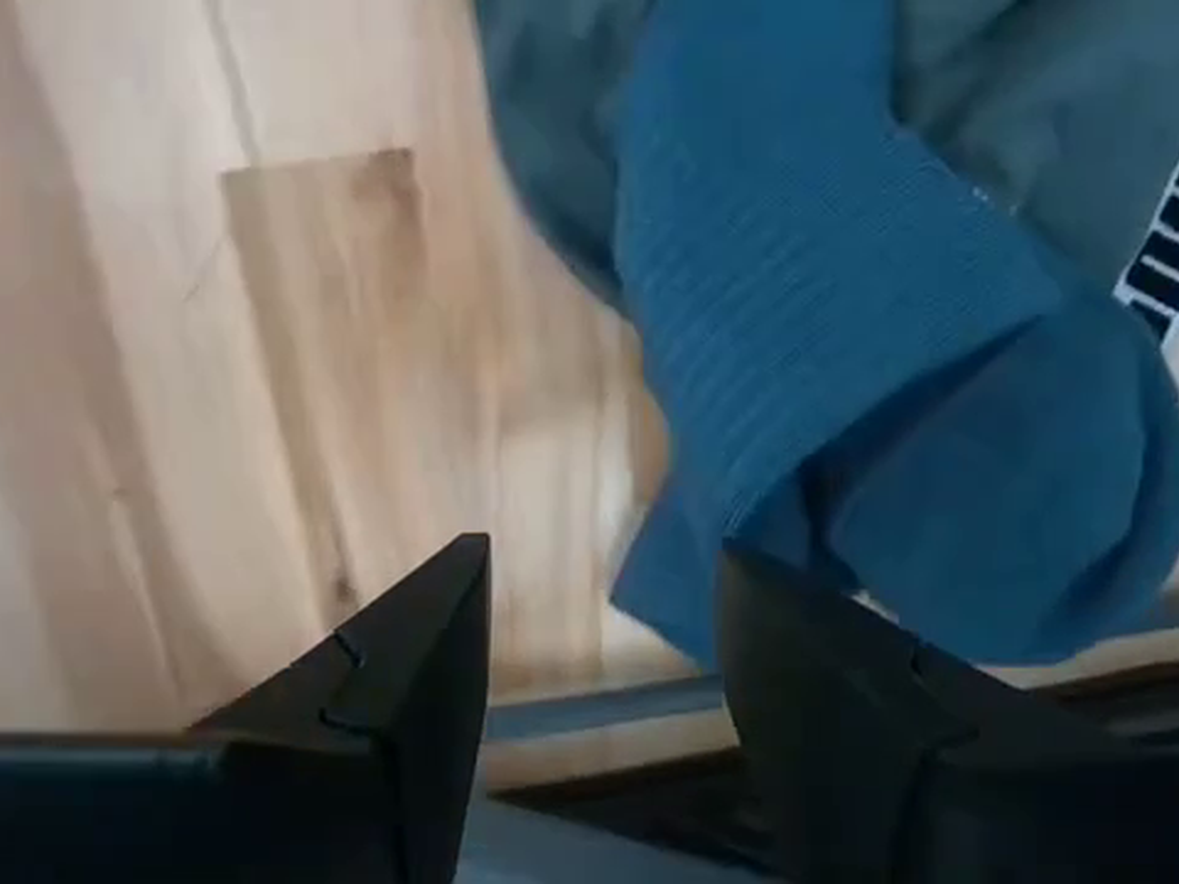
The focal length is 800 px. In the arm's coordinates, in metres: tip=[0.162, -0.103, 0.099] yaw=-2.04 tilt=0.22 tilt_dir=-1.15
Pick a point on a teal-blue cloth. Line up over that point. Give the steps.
Teal-blue cloth: pixel (870, 320)
Where the gripper would land: (516, 449)
Gap right in the image ≈ 0.058 m
Gap up in the image ≈ 0.036 m
Image right, in the arm's axes = (cos(yaw), sin(yaw)) = (cos(-2.04), sin(-2.04)) = (-0.452, -0.892)
Image up, in the arm's axes = (-sin(yaw), cos(yaw)) = (0.892, -0.452)
Move = gap right · image right + gap up · image up = 0.058 · (-0.452, -0.892) + 0.036 · (0.892, -0.452) = (0.006, -0.068) m
Goal = tip + move = (0.162, -0.103) + (0.006, -0.068) = (0.168, -0.171) m
Distance to move = √(0.006² + (-0.068)²) = 0.068 m
Lined up already (within 0.02 m)? 0.068 ≥ 0.02, so no
